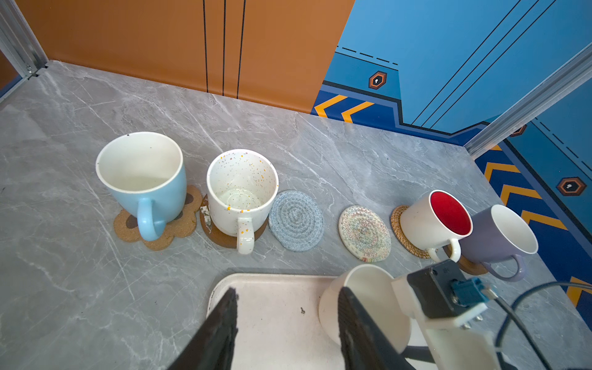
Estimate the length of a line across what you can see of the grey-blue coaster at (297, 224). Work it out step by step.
Actual size ≈ 10.5 cm
Opposite edges: (285, 248), (308, 195)
Size in pixels = √((308 - 285)² + (248 - 195)²) = 58 px
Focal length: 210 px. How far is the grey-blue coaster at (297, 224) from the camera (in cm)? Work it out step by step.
Depth = focal length × actual size / size in pixels = 210 × 10.5 / 58 = 38.0 cm
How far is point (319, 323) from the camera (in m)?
0.291
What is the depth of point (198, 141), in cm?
40.9
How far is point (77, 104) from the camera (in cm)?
38.1
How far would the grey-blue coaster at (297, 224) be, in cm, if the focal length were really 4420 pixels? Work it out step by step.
Depth = focal length × actual size / size in pixels = 4420 × 10.5 / 58 = 800.2 cm
